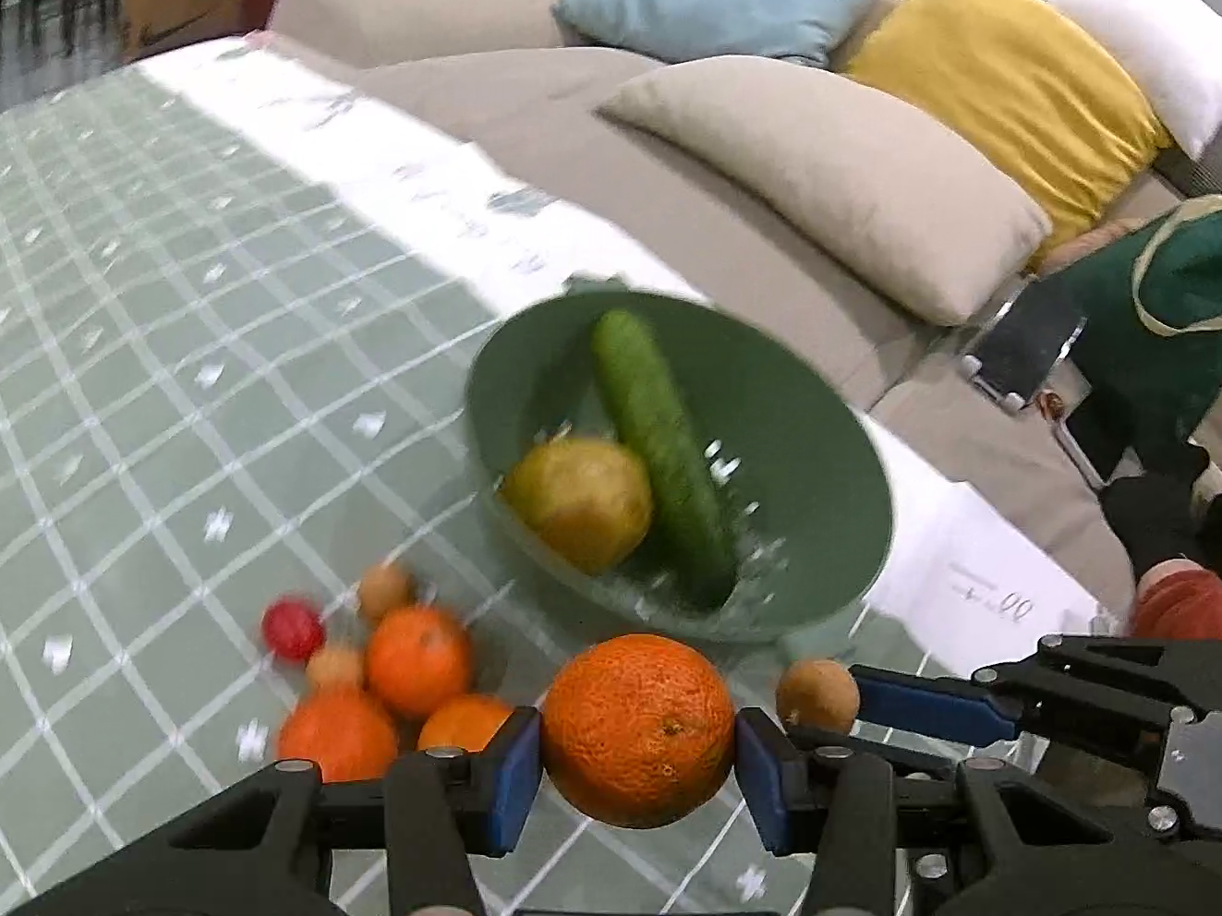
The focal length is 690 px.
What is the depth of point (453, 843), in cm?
7.8
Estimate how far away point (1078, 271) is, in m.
0.61
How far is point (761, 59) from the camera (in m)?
0.67
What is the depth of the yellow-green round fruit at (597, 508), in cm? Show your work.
True span ≈ 6.1 cm
Edges: (531, 448), (639, 545)
Span in pixels = √((639 − 531)² + (545 − 448)²) = 145 px
Depth = focal length × true span ÷ span in pixels = 690 × 6.1 ÷ 145 = 29.0 cm
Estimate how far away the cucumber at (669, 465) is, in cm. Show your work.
True span ≈ 15.0 cm
Edges: (606, 313), (725, 600)
Span in pixels = √((725 − 606)² + (600 − 313)²) = 311 px
Depth = focal length × true span ÷ span in pixels = 690 × 15.0 ÷ 311 = 33.3 cm
